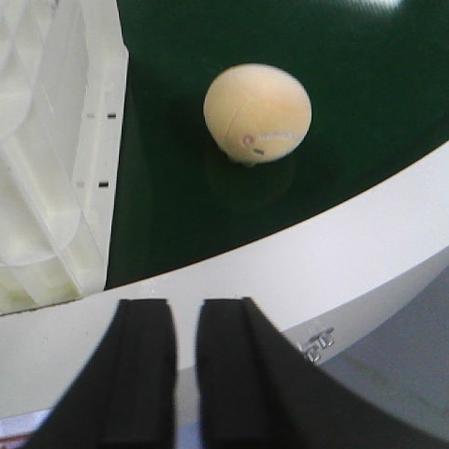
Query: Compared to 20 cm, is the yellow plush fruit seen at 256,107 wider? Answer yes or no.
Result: No.
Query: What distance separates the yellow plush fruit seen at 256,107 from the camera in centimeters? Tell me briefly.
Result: I'd estimate 33.4 cm.
